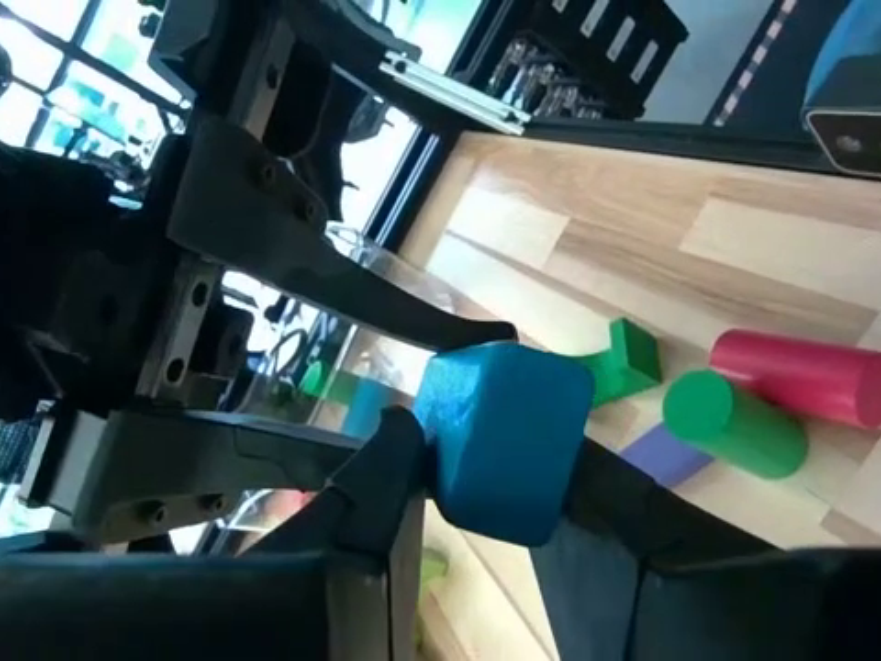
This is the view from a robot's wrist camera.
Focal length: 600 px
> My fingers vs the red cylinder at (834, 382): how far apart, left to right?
14.5 cm right
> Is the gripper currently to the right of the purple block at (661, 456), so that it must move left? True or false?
False
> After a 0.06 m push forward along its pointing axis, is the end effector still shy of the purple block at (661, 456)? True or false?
True
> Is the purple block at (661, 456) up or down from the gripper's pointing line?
Down
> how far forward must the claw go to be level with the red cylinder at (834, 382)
10.3 cm
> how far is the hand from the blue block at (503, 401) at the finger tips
3.6 cm
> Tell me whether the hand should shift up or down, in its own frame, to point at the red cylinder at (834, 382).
Down
